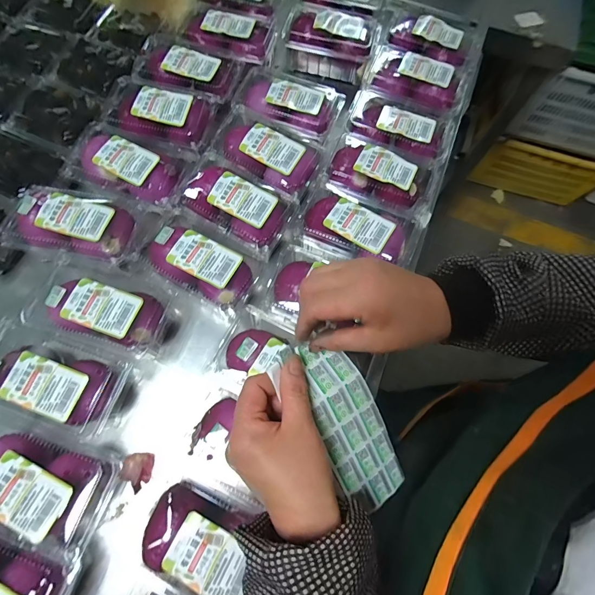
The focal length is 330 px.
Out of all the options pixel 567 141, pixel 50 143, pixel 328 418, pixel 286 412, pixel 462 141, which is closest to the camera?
pixel 286 412

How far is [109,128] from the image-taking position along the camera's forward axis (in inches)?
20.52

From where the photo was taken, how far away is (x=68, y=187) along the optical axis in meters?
0.503

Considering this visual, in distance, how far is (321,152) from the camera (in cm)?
52.6

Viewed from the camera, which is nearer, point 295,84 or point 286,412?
point 286,412

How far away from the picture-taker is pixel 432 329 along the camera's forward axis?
253 mm

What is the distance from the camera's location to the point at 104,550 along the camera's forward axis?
41.4 centimetres

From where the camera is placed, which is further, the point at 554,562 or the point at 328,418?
the point at 328,418

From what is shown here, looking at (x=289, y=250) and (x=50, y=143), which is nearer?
(x=289, y=250)

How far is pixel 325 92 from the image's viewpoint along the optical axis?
0.564m

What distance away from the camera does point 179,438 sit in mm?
448

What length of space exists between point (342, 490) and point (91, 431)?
31.5 cm

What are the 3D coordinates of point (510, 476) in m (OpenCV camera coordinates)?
(0.117, 0.098, 0.182)

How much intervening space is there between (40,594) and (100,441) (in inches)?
6.22

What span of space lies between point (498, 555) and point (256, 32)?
2.503 ft

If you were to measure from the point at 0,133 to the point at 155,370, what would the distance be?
17.37 inches

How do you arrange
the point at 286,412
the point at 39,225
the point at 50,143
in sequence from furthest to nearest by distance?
the point at 50,143 > the point at 39,225 > the point at 286,412

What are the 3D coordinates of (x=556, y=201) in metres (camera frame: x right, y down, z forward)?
(1.050, -0.390, 1.350)

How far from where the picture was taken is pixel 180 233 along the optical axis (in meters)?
0.463

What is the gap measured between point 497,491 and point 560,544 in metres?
0.031

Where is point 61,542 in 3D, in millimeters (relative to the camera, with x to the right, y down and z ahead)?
(-250, 259, 352)

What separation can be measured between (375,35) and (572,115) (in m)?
0.824

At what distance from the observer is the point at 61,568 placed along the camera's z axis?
1.130ft
